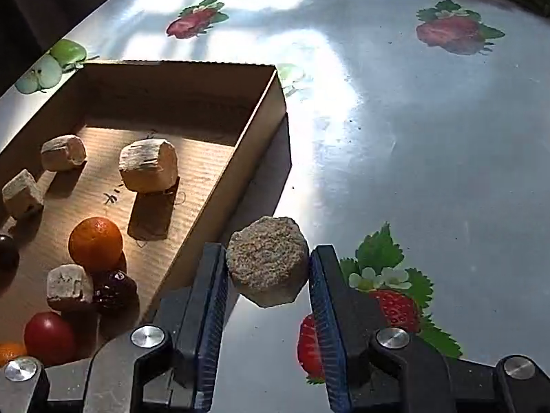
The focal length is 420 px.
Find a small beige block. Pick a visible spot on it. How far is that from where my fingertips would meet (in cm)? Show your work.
Where the fingertips would meet: pixel (266, 262), depth ≈ 12.9 cm
Small beige block: pixel (149, 163), depth ≈ 24.6 cm
Ahead = object depth − fingertip depth = 24.6 − 12.9 = 11.7 cm
Right of the fingertips ≈ -6.9 cm
Down from the fingertips ≈ -2.6 cm
Total distance = √(ahead² + right² + down²) = √(11.7² + (-6.9)² + (-2.6)²) = 13.8 cm
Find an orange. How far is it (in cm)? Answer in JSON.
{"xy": [96, 243], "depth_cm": 21.9}
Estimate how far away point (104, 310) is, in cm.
20.3
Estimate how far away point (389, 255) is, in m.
0.200
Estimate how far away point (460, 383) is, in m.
0.066
